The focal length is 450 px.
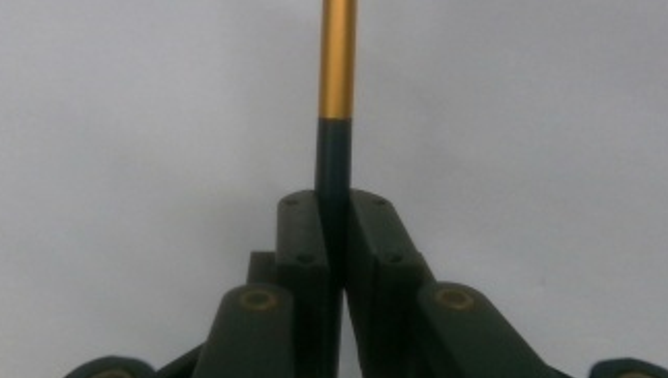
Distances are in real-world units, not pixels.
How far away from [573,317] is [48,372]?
21.6 cm

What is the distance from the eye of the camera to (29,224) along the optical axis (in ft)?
0.560

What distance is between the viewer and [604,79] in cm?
17.0

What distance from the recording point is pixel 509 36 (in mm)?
168

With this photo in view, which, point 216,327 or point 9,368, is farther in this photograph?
point 9,368

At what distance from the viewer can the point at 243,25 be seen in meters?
0.166

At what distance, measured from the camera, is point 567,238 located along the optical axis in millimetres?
176

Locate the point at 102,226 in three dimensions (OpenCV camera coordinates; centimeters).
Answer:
(-9.3, 1.5, 17.1)

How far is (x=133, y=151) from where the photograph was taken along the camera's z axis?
6.62 inches

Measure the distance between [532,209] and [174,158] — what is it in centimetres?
13.6

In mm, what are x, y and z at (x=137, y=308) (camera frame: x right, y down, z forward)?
(-80, 49, 175)

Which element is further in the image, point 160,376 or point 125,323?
point 125,323

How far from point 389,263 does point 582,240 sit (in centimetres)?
13.0

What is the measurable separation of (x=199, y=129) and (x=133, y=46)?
0.040 m

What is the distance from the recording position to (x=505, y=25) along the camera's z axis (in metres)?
0.168

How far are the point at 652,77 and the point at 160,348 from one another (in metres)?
0.212

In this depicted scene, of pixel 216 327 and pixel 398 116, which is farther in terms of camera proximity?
pixel 398 116

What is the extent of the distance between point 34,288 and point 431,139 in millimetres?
170

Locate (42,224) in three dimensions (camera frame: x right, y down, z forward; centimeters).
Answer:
(-11.8, 1.4, 17.1)

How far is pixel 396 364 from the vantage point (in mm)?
79

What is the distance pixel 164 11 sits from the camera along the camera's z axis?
16.4 cm
